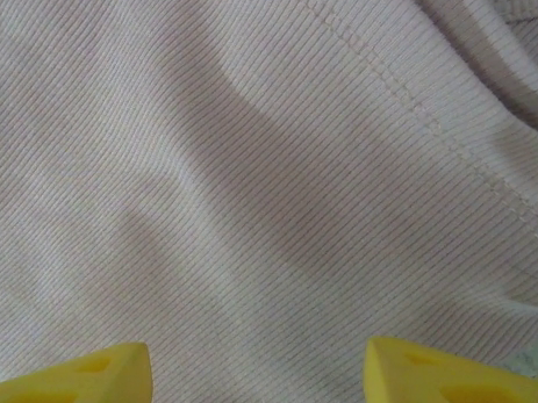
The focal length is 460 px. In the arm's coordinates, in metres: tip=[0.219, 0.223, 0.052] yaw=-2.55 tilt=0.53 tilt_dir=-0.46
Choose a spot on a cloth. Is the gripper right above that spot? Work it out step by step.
Cloth: at (249, 143)
Spot straight below the gripper: (293, 314)
Error right in the picture: about -0.012 m
Error up in the picture: about 0.049 m
Picture right, in the arm's axes = (cos(yaw), sin(yaw)) = (cos(-2.55), sin(-2.55)) = (-0.830, -0.558)
Picture up, in the arm's axes = (-sin(yaw), cos(yaw)) = (0.558, -0.830)
Move = error right * picture right + error up * picture up = -0.012 * (-0.830, -0.558) + 0.049 * (0.558, -0.830) = (0.037, -0.034) m
Target = tip + move = (0.219, 0.223) + (0.037, -0.034) = (0.256, 0.189) m
Distance to move = sqrt(0.037^2 + (-0.034)^2) = 0.050 m
Lined up (within 0.02 m)? 0.050 >= 0.02, so no
